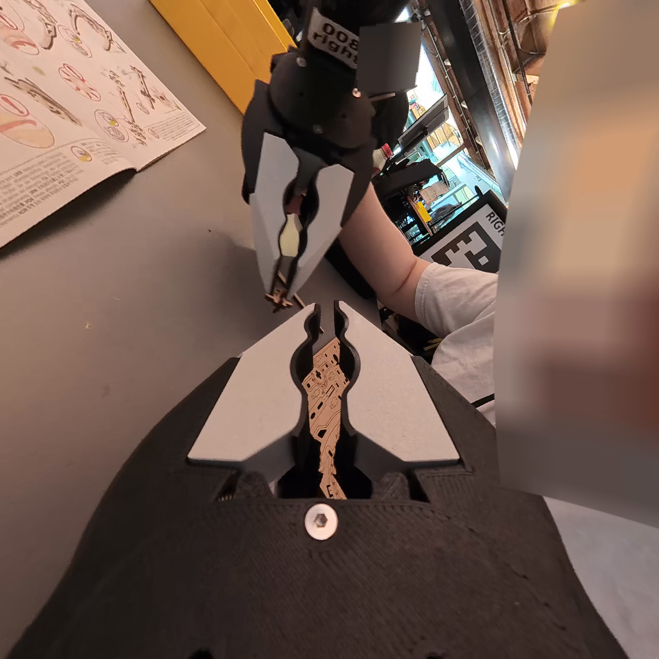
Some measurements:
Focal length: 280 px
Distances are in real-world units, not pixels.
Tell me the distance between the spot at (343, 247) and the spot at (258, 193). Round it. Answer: ~25 centimeters
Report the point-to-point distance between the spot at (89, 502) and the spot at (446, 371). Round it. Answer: ~39 centimeters
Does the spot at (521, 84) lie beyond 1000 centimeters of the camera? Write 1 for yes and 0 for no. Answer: 0
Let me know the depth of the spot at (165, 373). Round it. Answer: ~15 centimeters
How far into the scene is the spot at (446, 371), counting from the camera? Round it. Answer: ~39 centimeters
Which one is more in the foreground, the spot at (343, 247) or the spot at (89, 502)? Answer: The spot at (89, 502)
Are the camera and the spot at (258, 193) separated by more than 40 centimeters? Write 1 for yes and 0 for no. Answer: 0
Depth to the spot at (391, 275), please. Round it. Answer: ~44 centimeters
